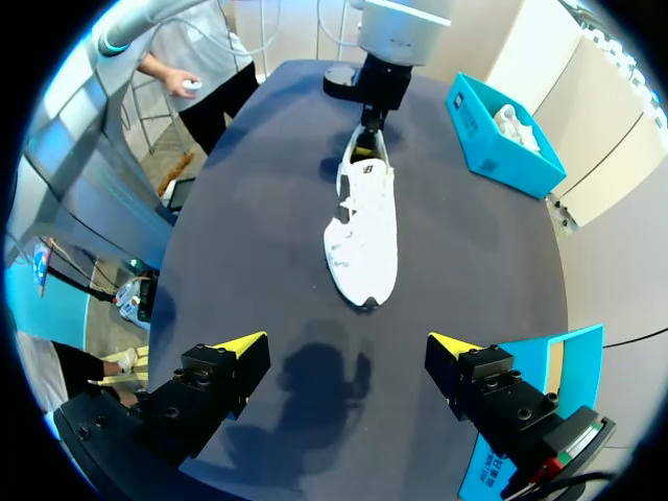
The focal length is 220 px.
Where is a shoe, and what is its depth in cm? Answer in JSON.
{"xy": [360, 234], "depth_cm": 29.4}
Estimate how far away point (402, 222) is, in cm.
39.1
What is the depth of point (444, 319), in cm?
33.7
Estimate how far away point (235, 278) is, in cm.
33.0
